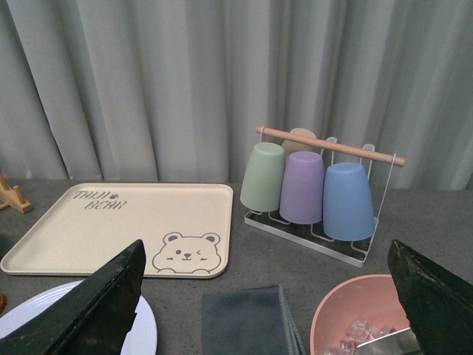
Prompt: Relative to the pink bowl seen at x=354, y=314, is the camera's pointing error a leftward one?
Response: Yes.

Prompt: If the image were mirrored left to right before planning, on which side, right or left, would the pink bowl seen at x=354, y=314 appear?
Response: Left.

